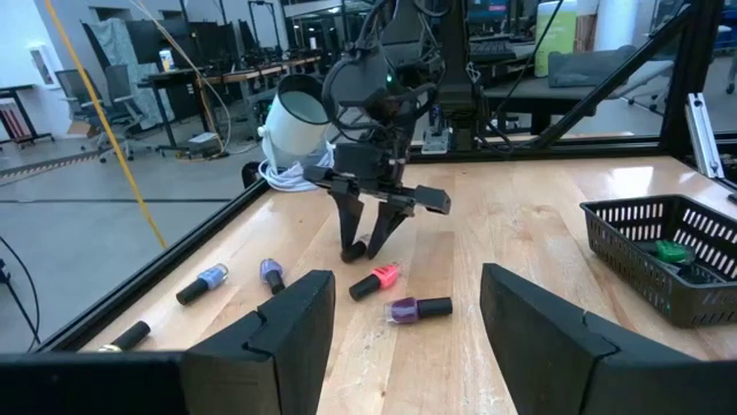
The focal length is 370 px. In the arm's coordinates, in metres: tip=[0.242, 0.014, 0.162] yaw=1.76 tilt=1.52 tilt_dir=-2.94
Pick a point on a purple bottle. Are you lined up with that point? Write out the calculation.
Purple bottle: at (410, 309)
Going straight down, the gripper lands: below the picture
Error right in the picture ≈ 0.008 m
Error up in the picture ≈ 0.188 m
Picture right, in the arm's axes = (cos(yaw), sin(yaw)) = (cos(1.76), sin(1.76)) = (-0.188, 0.982)
Picture up, in the arm's axes = (-sin(yaw), cos(yaw)) = (-0.982, -0.188)
Move = error right · picture right + error up · picture up = 0.008 · (-0.188, 0.982) + 0.188 · (-0.982, -0.188) = (-0.186, -0.027) m
Goal = tip + move = (0.242, 0.014) + (-0.186, -0.027) = (0.056, -0.013) m
Distance to move = √((-0.186)² + (-0.027)²) = 0.188 m
Lined up (within 0.02 m)? 0.188 ≥ 0.02, so no
